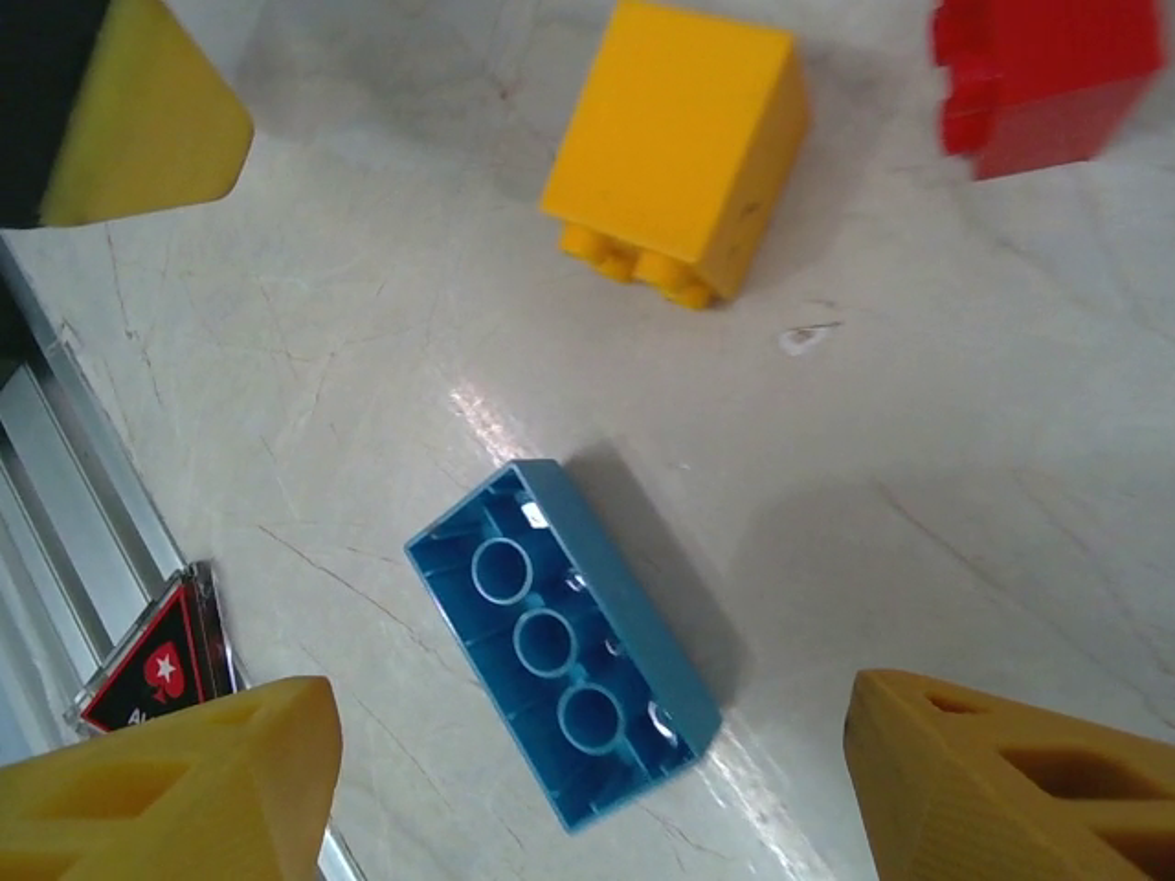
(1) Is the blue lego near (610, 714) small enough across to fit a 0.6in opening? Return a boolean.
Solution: False
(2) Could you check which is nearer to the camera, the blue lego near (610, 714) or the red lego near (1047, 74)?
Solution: The red lego
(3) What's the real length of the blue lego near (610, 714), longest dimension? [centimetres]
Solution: About 6.2cm
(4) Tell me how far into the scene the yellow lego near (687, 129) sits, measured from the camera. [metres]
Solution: About 0.117m
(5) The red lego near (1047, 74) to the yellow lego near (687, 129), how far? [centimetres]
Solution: About 5.0cm
